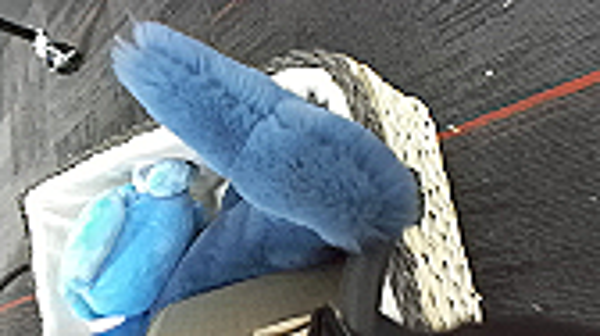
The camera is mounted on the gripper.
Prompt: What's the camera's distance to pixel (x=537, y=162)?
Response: 10.3 in

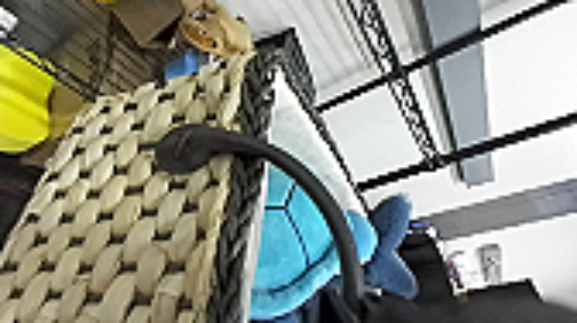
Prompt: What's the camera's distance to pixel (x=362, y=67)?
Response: 32.4 in

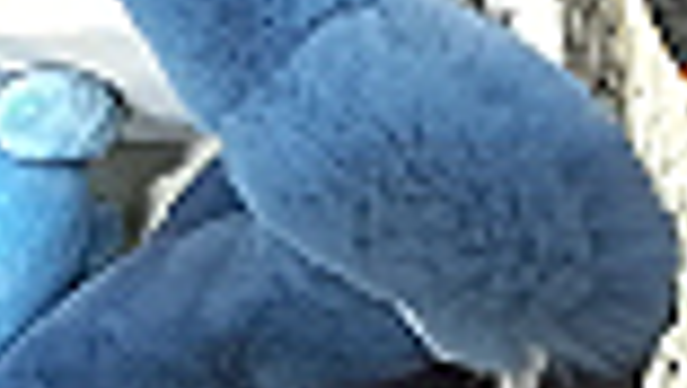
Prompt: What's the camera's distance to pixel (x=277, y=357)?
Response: 9.2 in

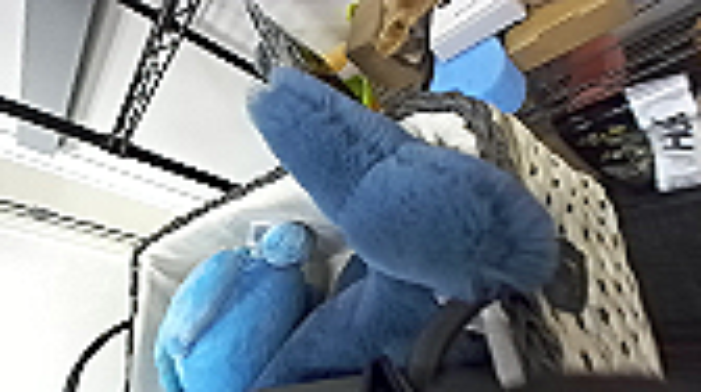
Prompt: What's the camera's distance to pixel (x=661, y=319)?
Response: 27.4 in

